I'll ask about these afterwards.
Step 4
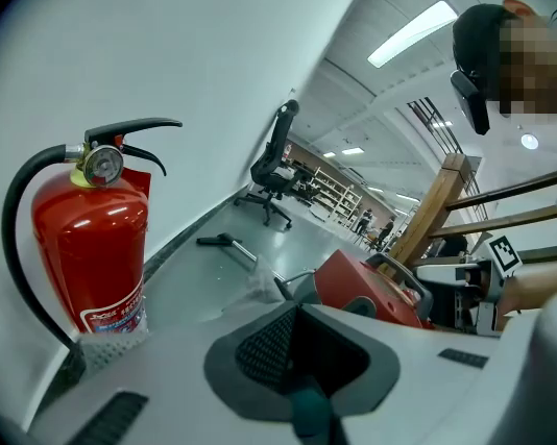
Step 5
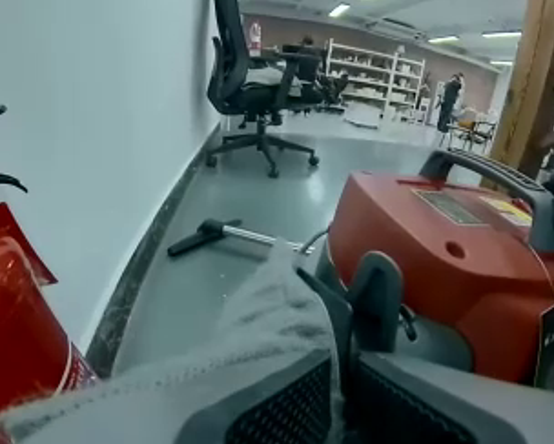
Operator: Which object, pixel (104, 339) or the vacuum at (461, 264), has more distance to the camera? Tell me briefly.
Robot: Pixel (104, 339), I'd say.
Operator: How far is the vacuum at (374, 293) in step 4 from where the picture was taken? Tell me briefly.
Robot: 6 in, roughly.
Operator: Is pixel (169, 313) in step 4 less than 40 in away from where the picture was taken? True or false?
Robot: True
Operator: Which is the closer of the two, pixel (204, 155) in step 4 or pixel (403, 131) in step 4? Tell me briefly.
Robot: Going with pixel (204, 155) in step 4.
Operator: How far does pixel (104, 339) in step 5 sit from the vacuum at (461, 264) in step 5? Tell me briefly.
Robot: roughly 24 in
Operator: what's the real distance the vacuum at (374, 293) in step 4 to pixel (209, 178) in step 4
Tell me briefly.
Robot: My estimate is 30 in.
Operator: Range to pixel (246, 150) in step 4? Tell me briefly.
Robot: Somewhere near 45 in.
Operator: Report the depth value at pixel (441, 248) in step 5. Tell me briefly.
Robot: Its depth is about 5 in.
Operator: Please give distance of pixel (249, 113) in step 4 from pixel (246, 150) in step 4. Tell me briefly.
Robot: Close to 17 in.
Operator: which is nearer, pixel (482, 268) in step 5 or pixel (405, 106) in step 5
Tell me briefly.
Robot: Pixel (482, 268) in step 5 sits closer.
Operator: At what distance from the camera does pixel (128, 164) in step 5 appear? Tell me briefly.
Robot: Its depth is about 26 in.
